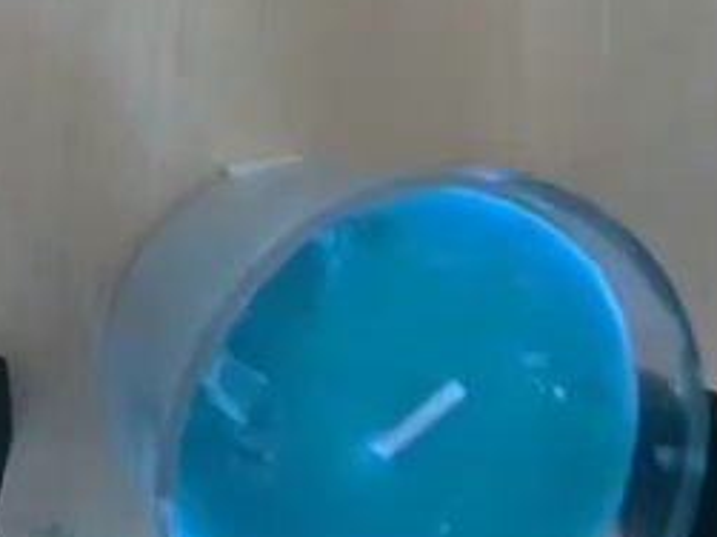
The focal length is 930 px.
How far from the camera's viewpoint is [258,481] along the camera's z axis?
8.8cm

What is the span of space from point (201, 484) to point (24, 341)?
0.039 meters

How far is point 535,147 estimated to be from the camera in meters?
0.136

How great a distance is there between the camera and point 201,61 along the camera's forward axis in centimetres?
11.6

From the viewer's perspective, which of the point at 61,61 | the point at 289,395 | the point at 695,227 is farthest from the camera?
the point at 695,227

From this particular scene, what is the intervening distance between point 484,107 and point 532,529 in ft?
0.197

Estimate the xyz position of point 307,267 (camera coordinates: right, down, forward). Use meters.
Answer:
(-0.005, 0.000, 0.088)

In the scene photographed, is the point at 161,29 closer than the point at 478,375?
No

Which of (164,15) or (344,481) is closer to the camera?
(344,481)

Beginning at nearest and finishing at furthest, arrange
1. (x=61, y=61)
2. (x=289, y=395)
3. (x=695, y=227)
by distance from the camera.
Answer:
(x=289, y=395)
(x=61, y=61)
(x=695, y=227)

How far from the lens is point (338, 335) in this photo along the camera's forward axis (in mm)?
89

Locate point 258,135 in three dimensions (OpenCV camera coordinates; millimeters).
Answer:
(-13, -17, 120)

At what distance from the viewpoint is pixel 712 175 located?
148 millimetres

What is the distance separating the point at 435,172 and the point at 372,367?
0.155 ft

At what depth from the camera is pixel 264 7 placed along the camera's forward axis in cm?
11.9

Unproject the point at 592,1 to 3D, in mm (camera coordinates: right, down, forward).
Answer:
(33, -38, 137)

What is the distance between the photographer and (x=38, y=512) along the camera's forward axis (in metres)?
0.115

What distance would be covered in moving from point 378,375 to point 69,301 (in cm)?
4.5

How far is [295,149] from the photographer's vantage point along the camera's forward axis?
12.2 centimetres

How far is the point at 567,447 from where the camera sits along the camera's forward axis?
0.097 meters

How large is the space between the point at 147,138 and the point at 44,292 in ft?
0.077

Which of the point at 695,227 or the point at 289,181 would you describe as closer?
the point at 289,181

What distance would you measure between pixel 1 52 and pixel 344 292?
0.176ft
